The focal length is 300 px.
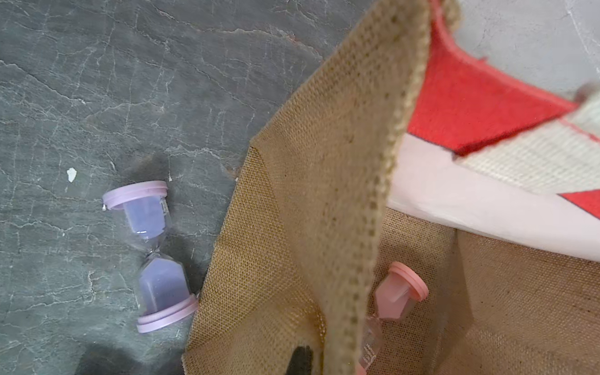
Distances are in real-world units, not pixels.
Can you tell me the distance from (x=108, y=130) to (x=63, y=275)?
0.368ft

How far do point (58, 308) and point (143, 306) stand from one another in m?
0.06

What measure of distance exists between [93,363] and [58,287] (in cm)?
6.0

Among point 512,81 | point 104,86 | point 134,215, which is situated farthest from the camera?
point 104,86

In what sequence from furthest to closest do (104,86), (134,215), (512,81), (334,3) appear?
(334,3) > (104,86) > (134,215) > (512,81)

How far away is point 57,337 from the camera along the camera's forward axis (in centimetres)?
23.9

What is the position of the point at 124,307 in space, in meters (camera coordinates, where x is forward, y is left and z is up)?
(0.253, 0.140, -0.091)

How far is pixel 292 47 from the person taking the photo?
0.33 m

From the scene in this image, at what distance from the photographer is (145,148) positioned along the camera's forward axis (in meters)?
0.27

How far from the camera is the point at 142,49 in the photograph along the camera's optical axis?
0.28m

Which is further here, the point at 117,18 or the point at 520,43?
the point at 520,43

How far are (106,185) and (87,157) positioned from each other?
0.084 feet

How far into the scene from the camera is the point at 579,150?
0.07 m

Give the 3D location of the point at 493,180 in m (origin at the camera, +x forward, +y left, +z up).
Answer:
(0.104, -0.069, 0.002)

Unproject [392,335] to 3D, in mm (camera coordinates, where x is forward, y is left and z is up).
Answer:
(295, -93, -137)

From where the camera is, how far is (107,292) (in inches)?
9.88

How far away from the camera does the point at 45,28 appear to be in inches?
10.47

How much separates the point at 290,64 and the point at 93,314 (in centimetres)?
27.2

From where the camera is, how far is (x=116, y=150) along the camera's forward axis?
267 millimetres

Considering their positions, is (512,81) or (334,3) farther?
(334,3)

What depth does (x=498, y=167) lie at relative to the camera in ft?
0.28

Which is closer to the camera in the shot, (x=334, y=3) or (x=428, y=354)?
(x=428, y=354)

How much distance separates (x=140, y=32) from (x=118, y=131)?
87mm
